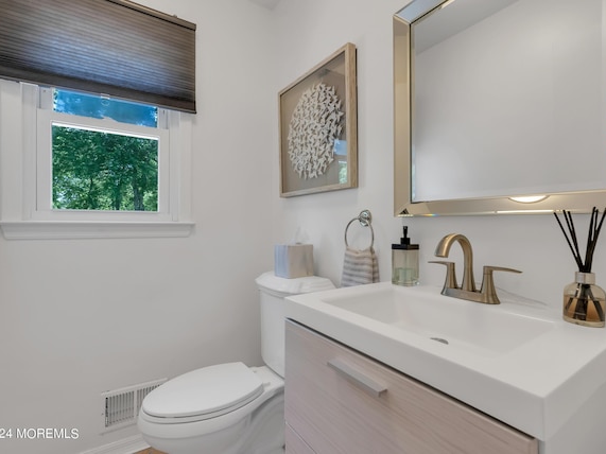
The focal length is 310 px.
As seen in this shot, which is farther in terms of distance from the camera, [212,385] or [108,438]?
[108,438]

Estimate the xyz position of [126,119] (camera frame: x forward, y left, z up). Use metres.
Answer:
(1.56, 0.87, 0.53)

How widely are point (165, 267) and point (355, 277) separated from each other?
0.99 m

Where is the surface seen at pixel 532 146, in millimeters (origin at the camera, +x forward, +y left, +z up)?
(774, -592, 206)

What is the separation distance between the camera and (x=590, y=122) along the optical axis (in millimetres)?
674

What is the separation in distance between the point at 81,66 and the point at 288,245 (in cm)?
119

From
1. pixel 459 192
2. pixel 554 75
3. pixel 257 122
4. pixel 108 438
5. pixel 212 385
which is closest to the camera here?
pixel 554 75

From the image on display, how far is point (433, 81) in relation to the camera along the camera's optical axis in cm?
100

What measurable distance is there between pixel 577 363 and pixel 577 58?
686 mm

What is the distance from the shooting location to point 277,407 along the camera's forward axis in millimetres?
1319

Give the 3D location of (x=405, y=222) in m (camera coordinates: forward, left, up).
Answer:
(1.09, -0.37, 0.02)

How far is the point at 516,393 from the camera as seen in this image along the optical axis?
0.38 meters

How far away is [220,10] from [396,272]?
5.62ft

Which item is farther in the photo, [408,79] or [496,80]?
[408,79]

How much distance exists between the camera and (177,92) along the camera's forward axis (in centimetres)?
159

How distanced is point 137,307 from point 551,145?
1733mm

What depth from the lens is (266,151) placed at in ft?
6.24

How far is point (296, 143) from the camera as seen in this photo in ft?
5.35

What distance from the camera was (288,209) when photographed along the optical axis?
177 centimetres

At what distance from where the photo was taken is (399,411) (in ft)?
1.75

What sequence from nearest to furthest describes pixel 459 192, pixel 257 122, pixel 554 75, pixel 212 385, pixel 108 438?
pixel 554 75 → pixel 459 192 → pixel 212 385 → pixel 108 438 → pixel 257 122

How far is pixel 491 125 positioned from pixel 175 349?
5.54 feet

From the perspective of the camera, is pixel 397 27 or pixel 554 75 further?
pixel 397 27
